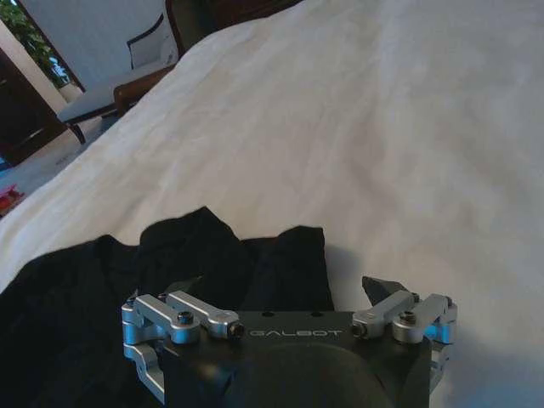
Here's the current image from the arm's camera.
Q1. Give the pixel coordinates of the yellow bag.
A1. I can't spot any yellow bag.

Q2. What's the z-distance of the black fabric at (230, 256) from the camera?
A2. The black fabric at (230, 256) lies at roughly 251 mm from the camera.

